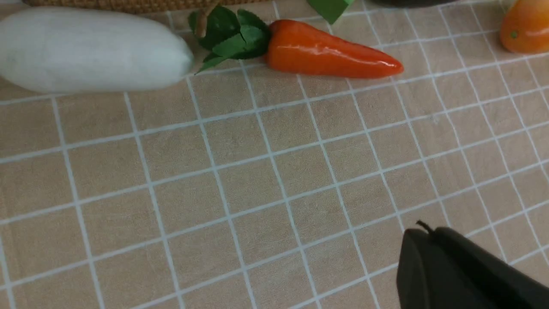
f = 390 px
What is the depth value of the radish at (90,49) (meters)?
The radish at (90,49) has a depth from the camera of 0.258 metres.
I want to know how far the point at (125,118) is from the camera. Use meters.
The depth of the point at (125,118) is 0.301 metres.
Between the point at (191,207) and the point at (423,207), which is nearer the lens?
When the point at (423,207) and the point at (191,207) are compared by distance to the camera, the closer is the point at (191,207).
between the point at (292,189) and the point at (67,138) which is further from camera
As for the point at (292,189) and the point at (67,138), the farther away is the point at (292,189).
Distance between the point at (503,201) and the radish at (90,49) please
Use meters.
The point at (503,201) and the radish at (90,49) sit about 0.400 metres from each other.
